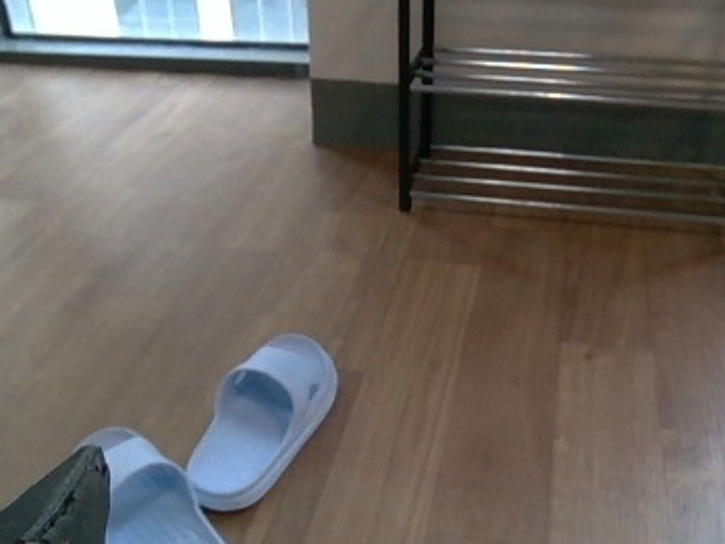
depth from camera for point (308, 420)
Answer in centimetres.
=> 83.1 cm
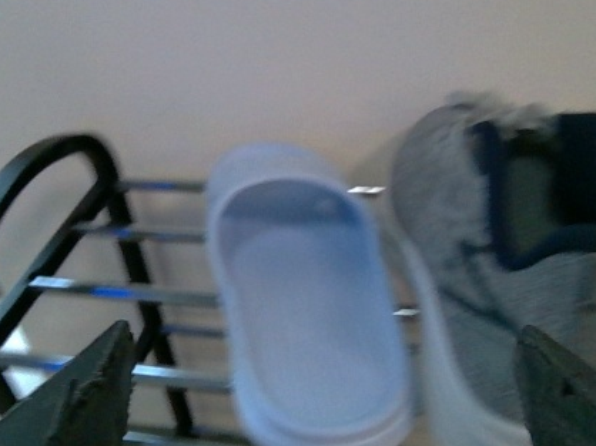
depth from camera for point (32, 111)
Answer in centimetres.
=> 46.5 cm
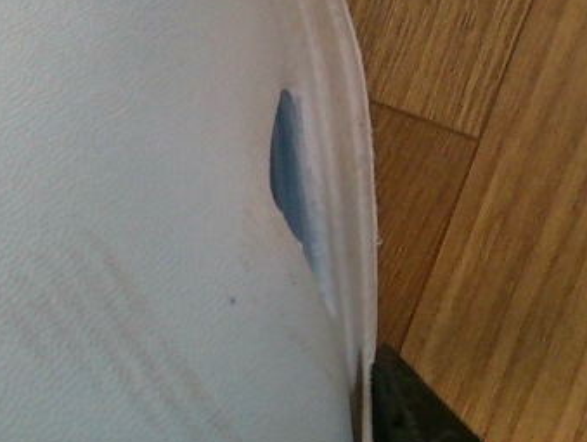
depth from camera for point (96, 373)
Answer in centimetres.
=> 6.2 cm
